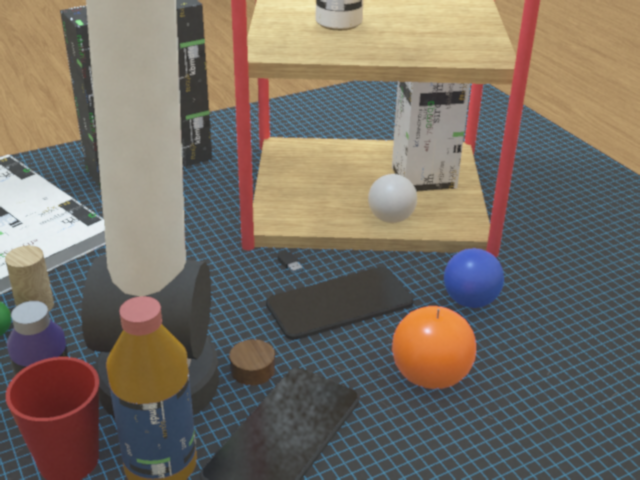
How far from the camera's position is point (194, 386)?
0.767 metres

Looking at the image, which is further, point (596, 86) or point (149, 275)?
point (596, 86)

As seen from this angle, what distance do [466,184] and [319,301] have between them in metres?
0.297

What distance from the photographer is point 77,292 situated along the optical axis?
3.049 ft

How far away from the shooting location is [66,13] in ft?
3.322

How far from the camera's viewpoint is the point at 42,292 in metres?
0.884

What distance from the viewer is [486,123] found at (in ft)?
4.180

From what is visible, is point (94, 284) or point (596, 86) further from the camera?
point (596, 86)

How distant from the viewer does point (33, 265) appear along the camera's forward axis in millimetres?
861

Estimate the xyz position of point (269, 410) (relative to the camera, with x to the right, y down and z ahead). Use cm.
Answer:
(-4.6, 15.5, 78.0)

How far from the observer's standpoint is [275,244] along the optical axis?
1002mm

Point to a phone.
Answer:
[284,430]

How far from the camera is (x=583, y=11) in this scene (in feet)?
13.164

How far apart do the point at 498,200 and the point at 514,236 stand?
9.5cm

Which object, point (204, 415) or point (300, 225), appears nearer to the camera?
point (204, 415)

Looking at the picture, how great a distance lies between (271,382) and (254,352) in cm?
3.3

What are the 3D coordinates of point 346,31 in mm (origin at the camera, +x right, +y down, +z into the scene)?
(29, -230, 948)

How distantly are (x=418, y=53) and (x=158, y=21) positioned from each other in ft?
1.145

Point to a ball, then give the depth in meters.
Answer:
(473, 278), 0.879 meters
